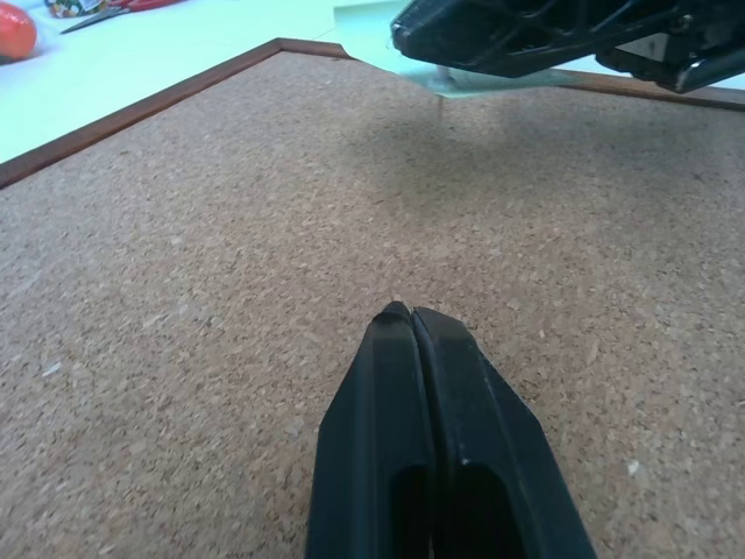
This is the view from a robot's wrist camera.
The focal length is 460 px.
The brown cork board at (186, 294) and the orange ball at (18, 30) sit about 389 millimetres from each other.
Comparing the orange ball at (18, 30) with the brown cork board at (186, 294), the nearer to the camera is the brown cork board.
